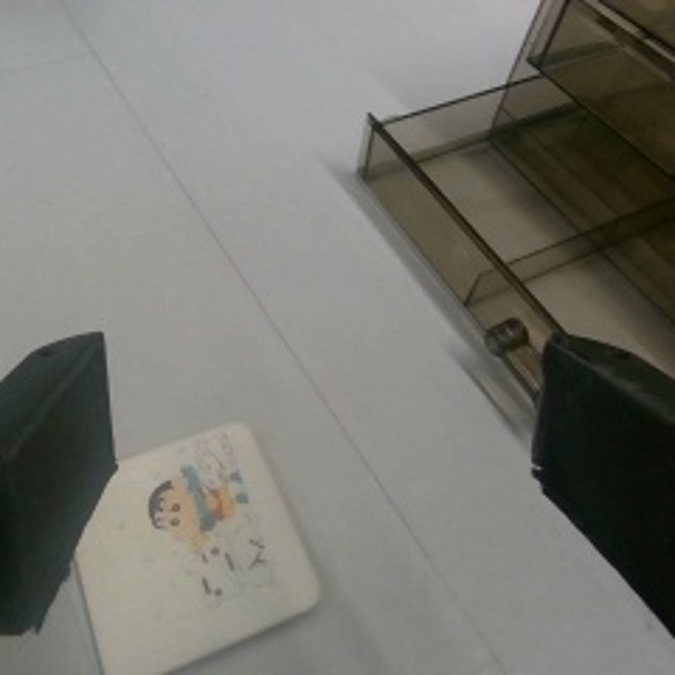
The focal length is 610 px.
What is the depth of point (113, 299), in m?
0.215
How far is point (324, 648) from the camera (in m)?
0.156
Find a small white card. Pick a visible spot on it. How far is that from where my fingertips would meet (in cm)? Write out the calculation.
Where the fingertips would meet: at (317, 372), depth ≈ 11.2 cm
Small white card: at (198, 544), depth ≈ 16.3 cm
Ahead = object depth - fingertip depth = 16.3 - 11.2 = 5.1 cm
Right of the fingertips ≈ -2.8 cm
Down from the fingertips ≈ 4.9 cm
Straight-line distance = √(ahead² + right² + down²) = √(5.1² + (-2.8)² + 4.9²) = 7.6 cm
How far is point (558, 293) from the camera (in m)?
0.227
